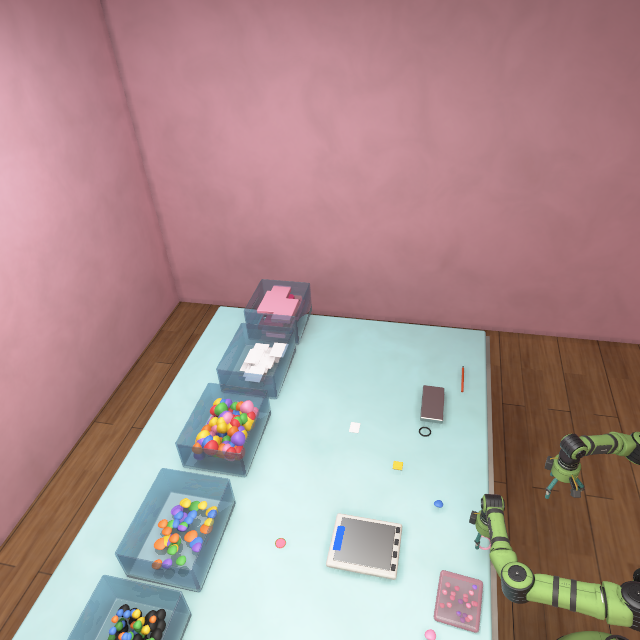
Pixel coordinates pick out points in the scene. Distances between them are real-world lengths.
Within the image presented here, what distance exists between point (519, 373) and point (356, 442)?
182.6cm

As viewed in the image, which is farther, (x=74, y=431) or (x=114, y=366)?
(x=114, y=366)

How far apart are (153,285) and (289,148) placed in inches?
61.16

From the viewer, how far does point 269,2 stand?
3.120 metres

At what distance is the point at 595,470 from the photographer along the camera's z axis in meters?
3.115

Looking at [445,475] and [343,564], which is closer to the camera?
[343,564]

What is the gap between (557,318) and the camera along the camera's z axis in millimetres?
3969

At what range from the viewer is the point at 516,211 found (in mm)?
3546

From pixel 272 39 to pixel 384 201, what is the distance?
4.035 ft

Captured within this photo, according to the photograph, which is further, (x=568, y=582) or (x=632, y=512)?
(x=632, y=512)

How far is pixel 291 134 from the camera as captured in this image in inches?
140.57

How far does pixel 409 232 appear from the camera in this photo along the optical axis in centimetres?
381.3

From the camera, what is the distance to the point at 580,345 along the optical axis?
397.1 centimetres

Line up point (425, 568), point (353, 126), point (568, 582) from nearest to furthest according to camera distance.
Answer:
point (568, 582) < point (425, 568) < point (353, 126)

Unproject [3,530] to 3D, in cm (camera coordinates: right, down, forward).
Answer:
(-173.6, 115.4, 295.5)

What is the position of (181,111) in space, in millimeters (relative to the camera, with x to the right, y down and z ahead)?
(-937, -1410, 3645)

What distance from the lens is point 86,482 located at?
3.248m

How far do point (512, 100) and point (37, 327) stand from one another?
303.6cm

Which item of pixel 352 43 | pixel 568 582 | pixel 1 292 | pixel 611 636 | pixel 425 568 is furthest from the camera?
pixel 352 43

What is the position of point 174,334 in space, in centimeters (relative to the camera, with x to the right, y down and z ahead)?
(-117.4, 11.7, 434.7)

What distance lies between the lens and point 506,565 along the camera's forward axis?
157.4 cm

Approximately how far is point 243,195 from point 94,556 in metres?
2.618

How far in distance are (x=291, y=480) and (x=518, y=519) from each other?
54.64 inches
